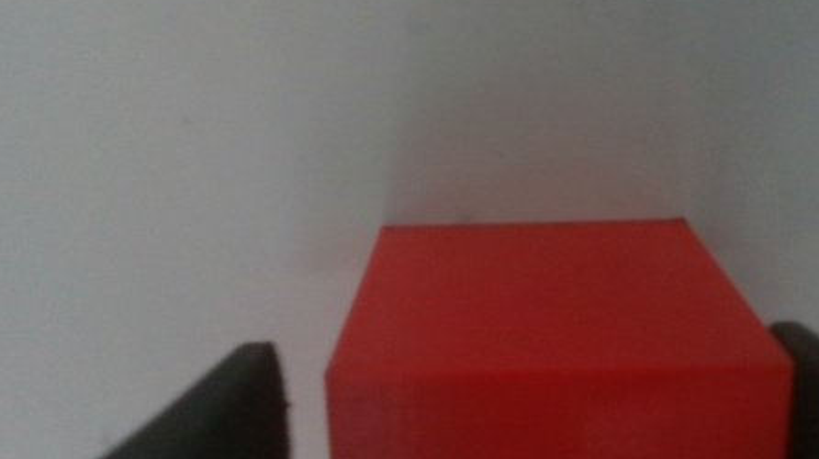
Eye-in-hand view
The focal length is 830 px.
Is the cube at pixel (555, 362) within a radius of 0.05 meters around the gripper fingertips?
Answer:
Yep
